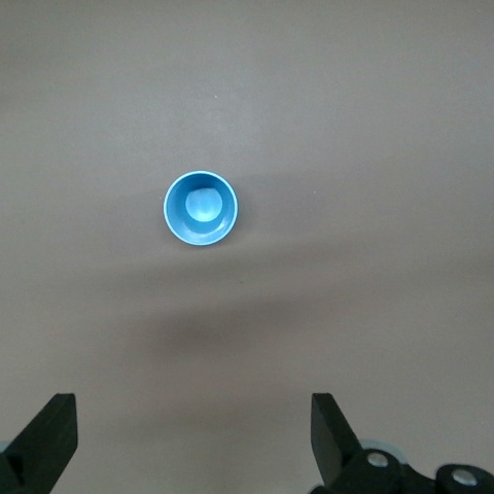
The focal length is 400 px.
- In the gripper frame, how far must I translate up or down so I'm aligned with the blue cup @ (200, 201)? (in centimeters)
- 9.6 cm up
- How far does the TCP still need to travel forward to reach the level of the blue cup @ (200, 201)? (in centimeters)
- 37.1 cm
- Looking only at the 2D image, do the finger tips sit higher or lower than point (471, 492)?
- higher
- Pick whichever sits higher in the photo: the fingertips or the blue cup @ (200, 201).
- the blue cup @ (200, 201)
